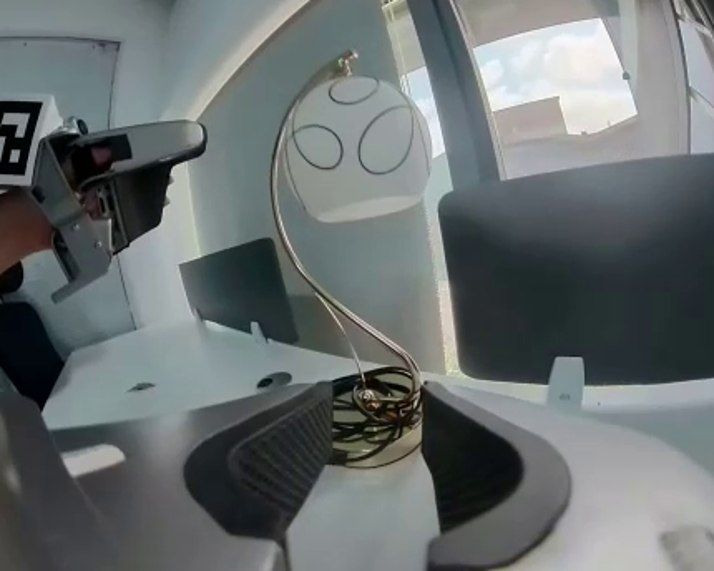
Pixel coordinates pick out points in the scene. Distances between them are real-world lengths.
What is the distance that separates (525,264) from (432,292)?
0.28 meters

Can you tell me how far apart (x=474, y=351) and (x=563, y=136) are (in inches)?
20.40

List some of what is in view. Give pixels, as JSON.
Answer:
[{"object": "thin metal stem", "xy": [284, 234]}, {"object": "round white shade", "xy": [351, 146]}]

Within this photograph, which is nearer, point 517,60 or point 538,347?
point 538,347

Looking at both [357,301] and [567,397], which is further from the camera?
[357,301]

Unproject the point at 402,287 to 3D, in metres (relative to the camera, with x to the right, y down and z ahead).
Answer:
(0.098, 0.006, 0.536)

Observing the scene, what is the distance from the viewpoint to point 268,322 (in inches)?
22.73

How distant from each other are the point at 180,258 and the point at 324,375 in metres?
1.17

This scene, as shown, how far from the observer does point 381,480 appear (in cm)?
21.2

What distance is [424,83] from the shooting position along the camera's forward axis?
46.1 cm

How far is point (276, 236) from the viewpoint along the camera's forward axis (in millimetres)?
760

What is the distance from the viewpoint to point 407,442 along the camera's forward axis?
0.25m

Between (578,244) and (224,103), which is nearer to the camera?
(578,244)

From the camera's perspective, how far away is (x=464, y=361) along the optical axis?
0.29 meters

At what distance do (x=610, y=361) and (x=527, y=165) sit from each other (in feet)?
1.53

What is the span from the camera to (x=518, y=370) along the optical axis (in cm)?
25.1

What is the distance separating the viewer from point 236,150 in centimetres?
80.4

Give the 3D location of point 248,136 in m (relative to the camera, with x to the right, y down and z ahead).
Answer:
(-0.382, -0.495, 0.743)
